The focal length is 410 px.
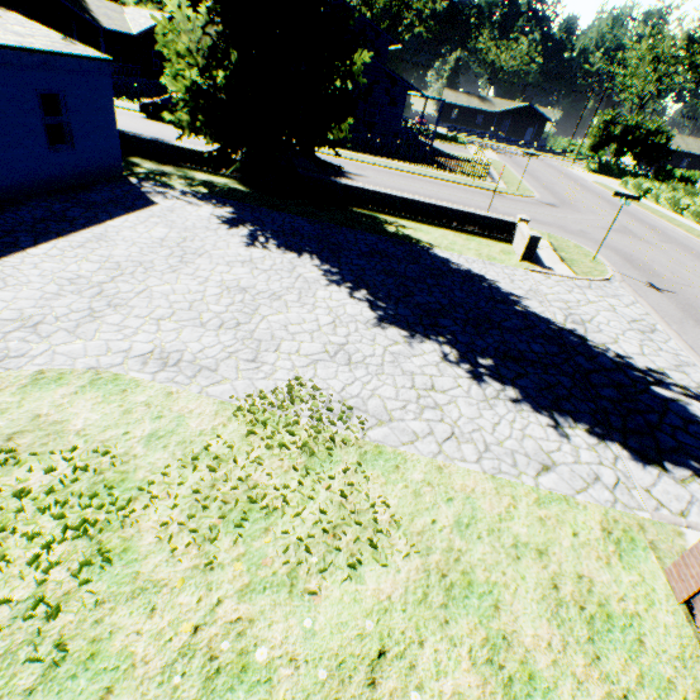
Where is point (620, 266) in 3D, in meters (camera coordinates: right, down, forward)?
(10.91, -3.35, 16.59)

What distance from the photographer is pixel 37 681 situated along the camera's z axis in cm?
297

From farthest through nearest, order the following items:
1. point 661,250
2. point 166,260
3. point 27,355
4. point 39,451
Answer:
point 661,250
point 166,260
point 27,355
point 39,451

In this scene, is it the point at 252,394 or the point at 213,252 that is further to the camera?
the point at 213,252

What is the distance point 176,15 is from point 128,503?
14038mm

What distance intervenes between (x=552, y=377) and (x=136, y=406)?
7.51 metres

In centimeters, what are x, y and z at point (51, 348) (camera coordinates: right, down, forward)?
(-463, -1, 622)

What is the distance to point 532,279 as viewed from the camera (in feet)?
43.4

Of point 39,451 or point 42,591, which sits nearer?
point 42,591

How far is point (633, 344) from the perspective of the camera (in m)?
10.1

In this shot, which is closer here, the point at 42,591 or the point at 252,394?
the point at 42,591

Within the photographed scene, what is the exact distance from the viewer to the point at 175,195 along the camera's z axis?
14003 millimetres

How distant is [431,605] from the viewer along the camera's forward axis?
157 inches

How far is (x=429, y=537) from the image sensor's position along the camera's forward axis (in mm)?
4629

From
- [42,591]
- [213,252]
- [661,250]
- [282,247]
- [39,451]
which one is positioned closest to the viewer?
[42,591]

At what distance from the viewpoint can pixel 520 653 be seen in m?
3.75

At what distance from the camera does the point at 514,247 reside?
1590 cm

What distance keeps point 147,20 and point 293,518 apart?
53.0 m

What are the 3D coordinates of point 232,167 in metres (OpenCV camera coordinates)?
(-5.01, -7.72, 17.44)

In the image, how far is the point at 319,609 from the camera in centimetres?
376

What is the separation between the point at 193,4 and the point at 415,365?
31.6 meters

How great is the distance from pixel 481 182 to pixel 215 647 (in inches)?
1209

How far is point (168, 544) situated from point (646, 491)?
6.44m
